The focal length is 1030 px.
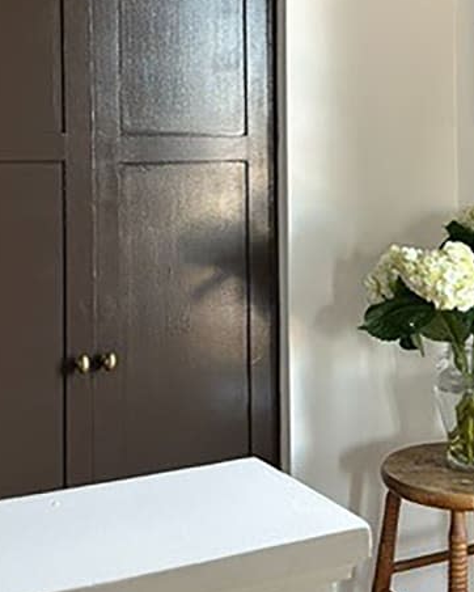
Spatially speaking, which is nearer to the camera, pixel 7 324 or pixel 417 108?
pixel 7 324

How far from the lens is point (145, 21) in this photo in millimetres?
1959

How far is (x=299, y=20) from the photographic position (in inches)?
86.2

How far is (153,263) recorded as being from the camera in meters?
2.02

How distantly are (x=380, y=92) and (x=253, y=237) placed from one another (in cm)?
49

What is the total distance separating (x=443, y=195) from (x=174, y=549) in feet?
6.11

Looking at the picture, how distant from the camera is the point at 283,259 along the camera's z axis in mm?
2210

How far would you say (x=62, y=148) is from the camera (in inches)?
74.4

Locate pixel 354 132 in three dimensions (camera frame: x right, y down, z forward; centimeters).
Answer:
(26, -37, 229)

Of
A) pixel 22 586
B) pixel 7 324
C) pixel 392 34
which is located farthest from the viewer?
pixel 392 34

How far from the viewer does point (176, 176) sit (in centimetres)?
203

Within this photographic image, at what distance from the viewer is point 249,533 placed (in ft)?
2.32

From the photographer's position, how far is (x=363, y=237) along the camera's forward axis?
2328 millimetres

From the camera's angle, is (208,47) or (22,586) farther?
(208,47)

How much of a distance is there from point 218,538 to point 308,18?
66.7 inches

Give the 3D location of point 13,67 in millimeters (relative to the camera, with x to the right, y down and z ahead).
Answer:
(-397, -407, 1827)

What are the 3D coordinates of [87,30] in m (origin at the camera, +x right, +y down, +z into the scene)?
(-0.28, -0.49, 1.89)

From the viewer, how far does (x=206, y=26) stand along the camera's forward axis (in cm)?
203

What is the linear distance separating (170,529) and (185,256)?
4.48ft

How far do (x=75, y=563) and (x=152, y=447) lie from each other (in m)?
1.39

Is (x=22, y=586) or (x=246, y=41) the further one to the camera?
(x=246, y=41)

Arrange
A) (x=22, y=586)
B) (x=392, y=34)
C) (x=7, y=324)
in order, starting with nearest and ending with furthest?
1. (x=22, y=586)
2. (x=7, y=324)
3. (x=392, y=34)

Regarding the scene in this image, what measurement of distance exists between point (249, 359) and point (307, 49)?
0.68 m
